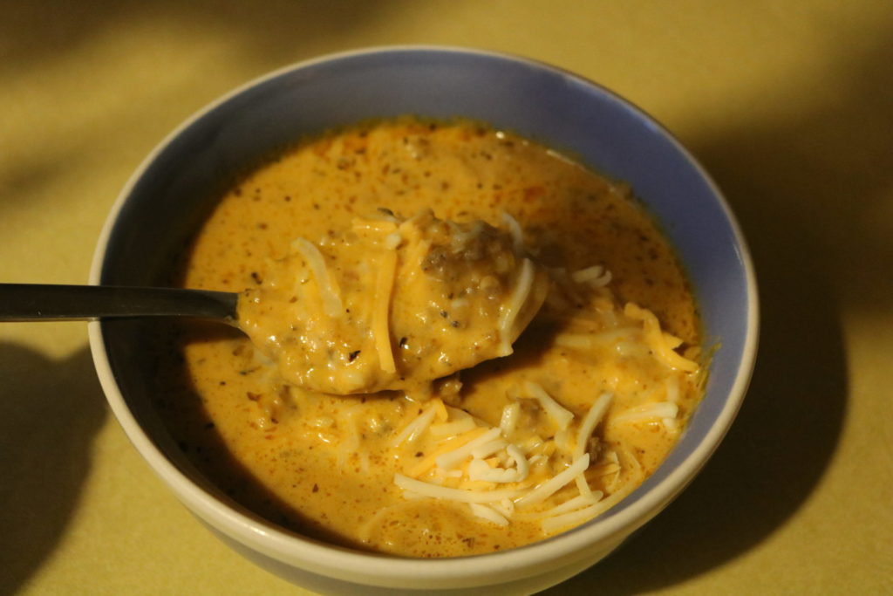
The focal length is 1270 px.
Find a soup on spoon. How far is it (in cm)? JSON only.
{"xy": [394, 303], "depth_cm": 26.5}
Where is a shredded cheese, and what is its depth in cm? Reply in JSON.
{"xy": [452, 492], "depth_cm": 26.4}
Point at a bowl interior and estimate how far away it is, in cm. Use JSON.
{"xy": [445, 98], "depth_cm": 33.2}
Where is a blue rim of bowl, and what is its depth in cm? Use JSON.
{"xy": [442, 565], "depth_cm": 22.9}
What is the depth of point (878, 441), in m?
0.295
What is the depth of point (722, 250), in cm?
28.6
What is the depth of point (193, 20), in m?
0.398
